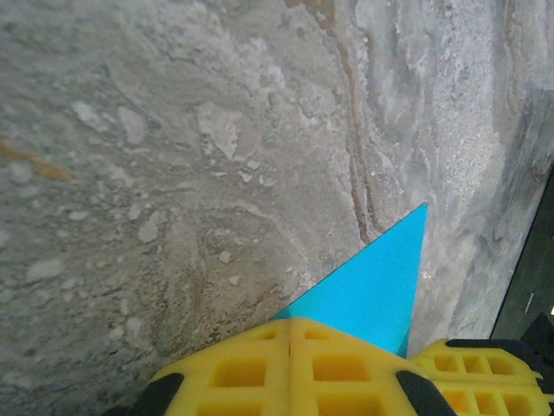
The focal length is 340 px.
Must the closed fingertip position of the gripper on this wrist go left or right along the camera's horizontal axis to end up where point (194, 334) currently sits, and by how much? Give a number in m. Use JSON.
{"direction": "left", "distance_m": 0.020}

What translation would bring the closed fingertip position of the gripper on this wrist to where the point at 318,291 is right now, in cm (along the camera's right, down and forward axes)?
(1.0, -1.1, 0.7)

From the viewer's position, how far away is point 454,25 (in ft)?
0.364

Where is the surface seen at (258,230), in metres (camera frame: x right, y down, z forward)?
(-0.005, 0.005, 0.075)

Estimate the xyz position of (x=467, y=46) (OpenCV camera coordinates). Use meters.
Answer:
(0.068, -0.059, 0.123)

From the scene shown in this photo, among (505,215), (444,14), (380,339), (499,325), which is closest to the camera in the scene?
(444,14)

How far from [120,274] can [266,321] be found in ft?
0.140

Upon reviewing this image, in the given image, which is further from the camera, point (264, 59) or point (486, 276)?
point (486, 276)

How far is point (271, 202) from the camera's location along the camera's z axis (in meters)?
0.076

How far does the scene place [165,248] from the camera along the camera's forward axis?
6.1 centimetres

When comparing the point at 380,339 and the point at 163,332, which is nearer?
the point at 163,332

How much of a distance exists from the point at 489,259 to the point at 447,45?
19.9 cm

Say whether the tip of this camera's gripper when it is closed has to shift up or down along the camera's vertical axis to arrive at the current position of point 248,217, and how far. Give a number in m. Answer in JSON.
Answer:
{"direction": "up", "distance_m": 0.033}

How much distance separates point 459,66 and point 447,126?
2.2cm

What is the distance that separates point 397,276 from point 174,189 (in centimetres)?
10.8

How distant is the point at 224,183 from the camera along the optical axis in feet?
0.215

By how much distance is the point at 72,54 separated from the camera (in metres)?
0.043

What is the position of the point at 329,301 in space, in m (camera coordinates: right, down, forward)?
(0.015, 0.029, 0.105)

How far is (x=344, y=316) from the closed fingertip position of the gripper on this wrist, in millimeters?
30

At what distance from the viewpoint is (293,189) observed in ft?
0.261

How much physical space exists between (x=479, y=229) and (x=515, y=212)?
0.095 meters

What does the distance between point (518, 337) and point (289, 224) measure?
0.384 meters

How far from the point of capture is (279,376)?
0.062 m

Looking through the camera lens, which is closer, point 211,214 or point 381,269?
point 211,214

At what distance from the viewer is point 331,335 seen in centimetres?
7.8

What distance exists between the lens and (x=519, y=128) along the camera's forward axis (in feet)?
0.677

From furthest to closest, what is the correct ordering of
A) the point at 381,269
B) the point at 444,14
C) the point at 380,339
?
the point at 380,339
the point at 381,269
the point at 444,14
